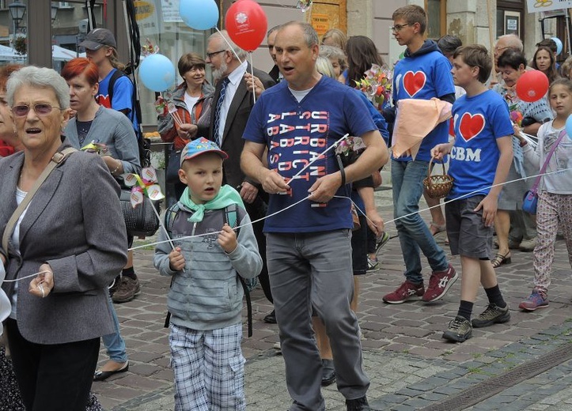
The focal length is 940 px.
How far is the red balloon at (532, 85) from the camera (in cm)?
830.5
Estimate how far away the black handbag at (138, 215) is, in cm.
633.6
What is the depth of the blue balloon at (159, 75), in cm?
672.7
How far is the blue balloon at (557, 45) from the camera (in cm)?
1403.1
